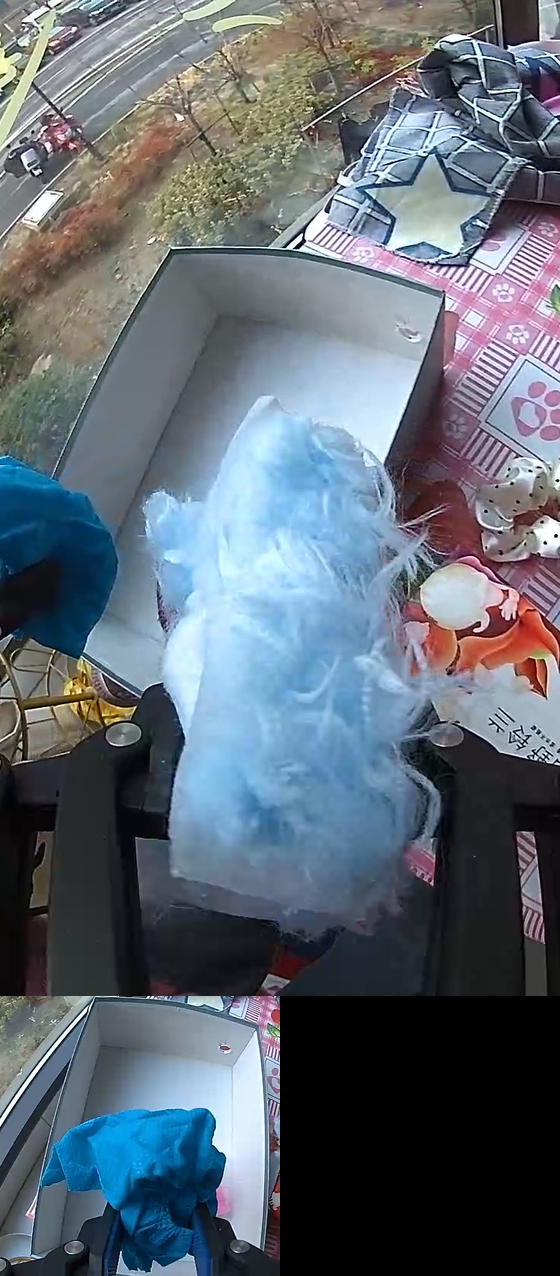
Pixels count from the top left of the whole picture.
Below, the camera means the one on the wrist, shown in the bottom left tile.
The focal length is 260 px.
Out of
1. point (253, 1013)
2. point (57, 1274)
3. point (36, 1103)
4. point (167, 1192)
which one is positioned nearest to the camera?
point (57, 1274)

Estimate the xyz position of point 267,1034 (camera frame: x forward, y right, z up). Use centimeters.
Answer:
(38.4, 21.8, 17.5)

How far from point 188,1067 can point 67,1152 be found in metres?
0.290

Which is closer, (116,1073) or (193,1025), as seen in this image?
(193,1025)

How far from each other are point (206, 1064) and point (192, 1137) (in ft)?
0.973

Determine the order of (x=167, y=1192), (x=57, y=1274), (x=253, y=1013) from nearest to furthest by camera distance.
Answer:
(x=57, y=1274)
(x=167, y=1192)
(x=253, y=1013)

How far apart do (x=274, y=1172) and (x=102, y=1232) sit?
9.45 inches

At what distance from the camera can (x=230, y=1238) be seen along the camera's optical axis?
84mm

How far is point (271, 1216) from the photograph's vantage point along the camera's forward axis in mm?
244

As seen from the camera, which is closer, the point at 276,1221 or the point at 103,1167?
the point at 103,1167

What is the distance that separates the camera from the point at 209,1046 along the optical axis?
0.330 m

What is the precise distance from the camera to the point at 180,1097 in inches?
13.44

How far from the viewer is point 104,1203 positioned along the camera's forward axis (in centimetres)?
29.8

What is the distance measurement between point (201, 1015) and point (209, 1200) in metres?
0.250

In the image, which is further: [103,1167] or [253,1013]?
[253,1013]

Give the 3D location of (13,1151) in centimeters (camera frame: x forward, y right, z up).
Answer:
(70.0, -37.0, -4.6)

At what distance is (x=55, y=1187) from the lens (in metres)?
0.245

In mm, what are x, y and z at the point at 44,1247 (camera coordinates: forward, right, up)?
(218, -91, -104)

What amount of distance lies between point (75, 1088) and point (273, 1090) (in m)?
0.284

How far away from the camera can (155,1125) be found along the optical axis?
3.57 inches

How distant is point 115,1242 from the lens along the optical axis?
8.9 centimetres

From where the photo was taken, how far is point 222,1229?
0.089m

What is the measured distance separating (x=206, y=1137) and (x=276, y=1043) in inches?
15.23
